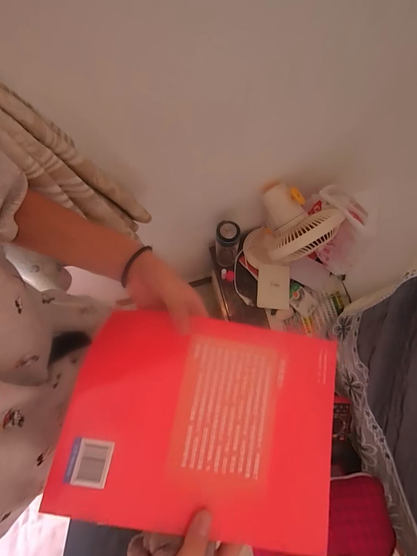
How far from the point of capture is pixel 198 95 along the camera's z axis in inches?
14.33

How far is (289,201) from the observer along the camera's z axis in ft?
2.366

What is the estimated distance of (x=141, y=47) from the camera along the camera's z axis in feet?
0.887

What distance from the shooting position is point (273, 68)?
1.019 feet

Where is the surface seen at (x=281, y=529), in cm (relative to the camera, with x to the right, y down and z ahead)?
(7.2, 24.6, 28.0)

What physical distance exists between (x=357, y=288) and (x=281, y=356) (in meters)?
0.700

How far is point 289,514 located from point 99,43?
1.712 ft

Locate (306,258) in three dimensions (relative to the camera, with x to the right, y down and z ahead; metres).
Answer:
(0.343, -0.071, 0.935)

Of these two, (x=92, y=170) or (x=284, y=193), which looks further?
(x=284, y=193)

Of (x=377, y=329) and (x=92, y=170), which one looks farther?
(x=377, y=329)

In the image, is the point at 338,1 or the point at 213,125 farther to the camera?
the point at 213,125

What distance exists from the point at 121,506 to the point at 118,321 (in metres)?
0.179

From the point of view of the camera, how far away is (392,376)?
60.4cm

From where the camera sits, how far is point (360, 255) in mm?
819

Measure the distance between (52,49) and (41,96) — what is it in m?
0.117

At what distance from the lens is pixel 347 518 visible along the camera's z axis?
2.005 feet

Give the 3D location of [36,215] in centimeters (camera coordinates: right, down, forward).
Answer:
(-21.3, -7.9, 34.1)

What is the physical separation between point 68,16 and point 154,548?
518mm

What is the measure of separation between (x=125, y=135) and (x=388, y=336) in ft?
2.231

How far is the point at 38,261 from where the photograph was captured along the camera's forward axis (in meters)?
0.505

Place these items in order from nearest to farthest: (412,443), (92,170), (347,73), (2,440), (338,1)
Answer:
1. (338,1)
2. (2,440)
3. (347,73)
4. (92,170)
5. (412,443)

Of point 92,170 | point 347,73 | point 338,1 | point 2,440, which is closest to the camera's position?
point 338,1

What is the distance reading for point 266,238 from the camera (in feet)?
2.970
